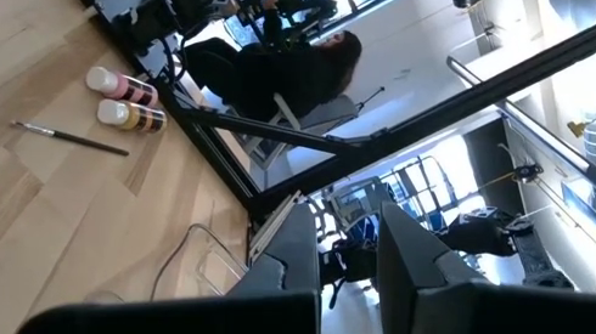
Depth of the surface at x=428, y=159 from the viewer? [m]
around 4.79m
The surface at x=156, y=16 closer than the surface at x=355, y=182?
yep
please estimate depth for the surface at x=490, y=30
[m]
around 4.41m
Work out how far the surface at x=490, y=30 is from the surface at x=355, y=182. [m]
around 2.35m
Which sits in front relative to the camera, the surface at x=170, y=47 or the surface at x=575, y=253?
the surface at x=170, y=47
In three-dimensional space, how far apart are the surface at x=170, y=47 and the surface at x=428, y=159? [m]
around 4.54m
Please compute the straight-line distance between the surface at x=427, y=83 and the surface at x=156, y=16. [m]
around 4.58m
